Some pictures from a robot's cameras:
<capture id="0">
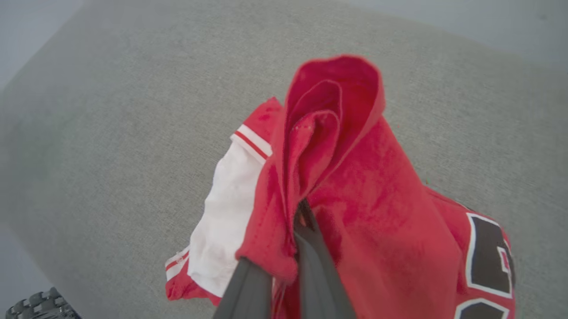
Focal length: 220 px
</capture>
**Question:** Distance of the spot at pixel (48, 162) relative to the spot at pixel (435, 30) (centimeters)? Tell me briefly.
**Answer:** I'd say 50.0 cm.

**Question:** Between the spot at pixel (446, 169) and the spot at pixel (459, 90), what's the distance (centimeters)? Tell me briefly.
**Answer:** The distance is about 9.1 cm.

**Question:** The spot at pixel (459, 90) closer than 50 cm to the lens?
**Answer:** yes

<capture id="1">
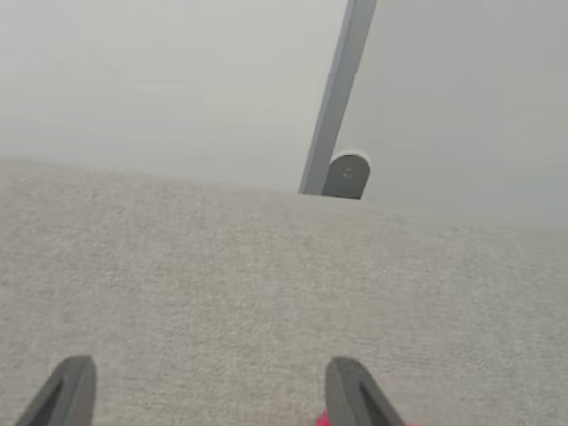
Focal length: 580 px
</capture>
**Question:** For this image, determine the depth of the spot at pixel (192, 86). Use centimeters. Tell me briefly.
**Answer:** I'd estimate 51.1 cm.

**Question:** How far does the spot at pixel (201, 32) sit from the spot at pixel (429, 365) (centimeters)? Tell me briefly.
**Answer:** Approximately 32.8 cm.

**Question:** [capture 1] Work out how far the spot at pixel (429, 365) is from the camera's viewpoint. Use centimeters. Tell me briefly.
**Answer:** That's 27.3 cm.

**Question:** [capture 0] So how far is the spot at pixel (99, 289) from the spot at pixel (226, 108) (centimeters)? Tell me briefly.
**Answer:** Best guess: 21.7 cm.

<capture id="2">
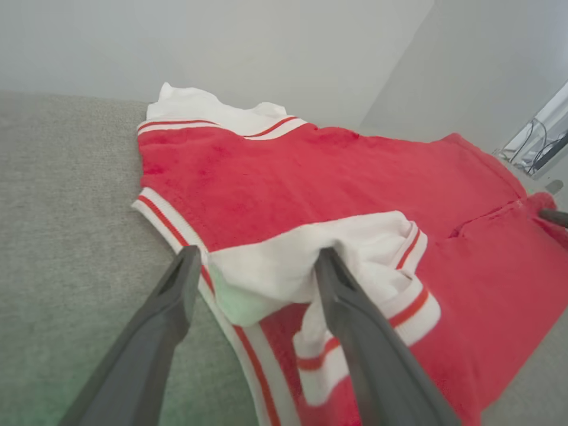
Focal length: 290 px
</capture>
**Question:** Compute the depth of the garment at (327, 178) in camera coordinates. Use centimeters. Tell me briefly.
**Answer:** It's roughly 23.8 cm from the lens.

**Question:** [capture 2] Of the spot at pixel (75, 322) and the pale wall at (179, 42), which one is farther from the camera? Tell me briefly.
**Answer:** The pale wall at (179, 42) lies farther out.

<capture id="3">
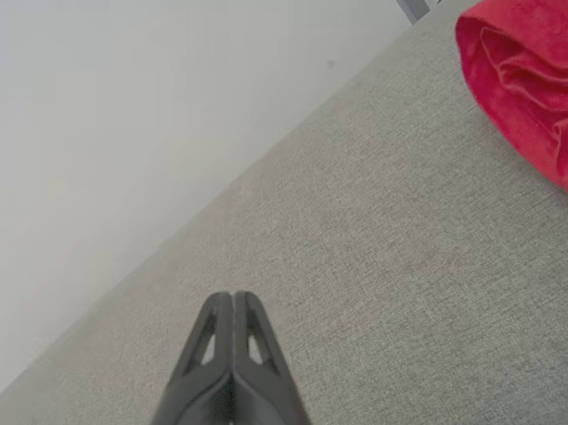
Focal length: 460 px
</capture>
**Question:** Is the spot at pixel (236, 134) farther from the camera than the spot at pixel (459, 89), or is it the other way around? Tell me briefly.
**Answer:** The spot at pixel (236, 134) is the farther one.

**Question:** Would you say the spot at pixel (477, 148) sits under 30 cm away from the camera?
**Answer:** yes

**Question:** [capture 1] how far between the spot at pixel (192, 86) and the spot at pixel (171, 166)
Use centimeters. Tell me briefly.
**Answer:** Around 8.4 cm, point to point.

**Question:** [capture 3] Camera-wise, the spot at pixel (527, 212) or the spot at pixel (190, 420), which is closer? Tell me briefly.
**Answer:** The spot at pixel (190, 420) is in front.

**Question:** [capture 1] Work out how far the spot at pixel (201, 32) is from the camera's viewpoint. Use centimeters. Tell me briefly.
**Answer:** The camera is 48.3 cm from the spot at pixel (201, 32).

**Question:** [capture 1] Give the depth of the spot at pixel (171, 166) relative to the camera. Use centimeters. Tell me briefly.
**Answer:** Around 55.8 cm.

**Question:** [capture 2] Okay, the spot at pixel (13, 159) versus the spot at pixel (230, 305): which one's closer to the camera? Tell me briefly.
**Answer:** The spot at pixel (230, 305) is the nearer one.

